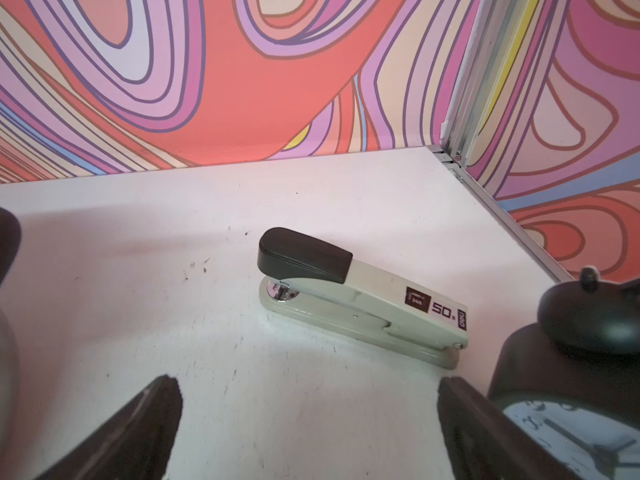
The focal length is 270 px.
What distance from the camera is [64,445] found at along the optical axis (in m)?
0.155

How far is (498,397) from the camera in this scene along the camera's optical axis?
0.133 meters

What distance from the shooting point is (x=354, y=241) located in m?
0.285

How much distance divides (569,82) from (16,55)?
0.622m

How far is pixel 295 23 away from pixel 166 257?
306mm

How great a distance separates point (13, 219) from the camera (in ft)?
0.353

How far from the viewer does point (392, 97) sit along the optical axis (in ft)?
1.348

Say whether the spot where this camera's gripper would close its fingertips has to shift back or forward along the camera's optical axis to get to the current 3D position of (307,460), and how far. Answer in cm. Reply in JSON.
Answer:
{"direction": "forward", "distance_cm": 5.9}

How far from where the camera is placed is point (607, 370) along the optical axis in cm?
10.7

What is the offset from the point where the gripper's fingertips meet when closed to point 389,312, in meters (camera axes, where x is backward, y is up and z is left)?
(-0.086, 0.005, -0.048)

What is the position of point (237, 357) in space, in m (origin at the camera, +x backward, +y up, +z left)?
(-0.196, -0.080, 0.061)

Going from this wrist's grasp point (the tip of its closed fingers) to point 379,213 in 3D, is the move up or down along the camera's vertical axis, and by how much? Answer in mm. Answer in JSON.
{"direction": "up", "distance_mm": 80}

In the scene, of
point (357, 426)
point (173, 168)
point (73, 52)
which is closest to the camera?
point (357, 426)

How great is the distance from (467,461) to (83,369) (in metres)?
0.237

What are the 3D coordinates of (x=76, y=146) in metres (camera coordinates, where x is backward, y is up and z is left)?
(-0.379, 0.126, 0.352)

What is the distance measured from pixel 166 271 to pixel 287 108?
0.272 m

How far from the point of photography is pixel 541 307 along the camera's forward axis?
130 millimetres

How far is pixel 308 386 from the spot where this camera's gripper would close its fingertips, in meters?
0.097

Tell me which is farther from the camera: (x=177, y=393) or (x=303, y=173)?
(x=303, y=173)

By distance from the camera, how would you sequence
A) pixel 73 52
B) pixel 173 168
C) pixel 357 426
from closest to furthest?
pixel 357 426, pixel 73 52, pixel 173 168

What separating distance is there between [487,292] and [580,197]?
0.154 meters

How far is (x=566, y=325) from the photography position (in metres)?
0.116

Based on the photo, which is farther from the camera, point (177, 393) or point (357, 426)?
point (357, 426)

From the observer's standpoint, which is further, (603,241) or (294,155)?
(294,155)

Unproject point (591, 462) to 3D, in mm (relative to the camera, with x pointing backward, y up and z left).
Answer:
(-116, -87, -114)

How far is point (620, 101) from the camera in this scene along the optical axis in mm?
242

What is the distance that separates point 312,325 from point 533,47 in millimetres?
388
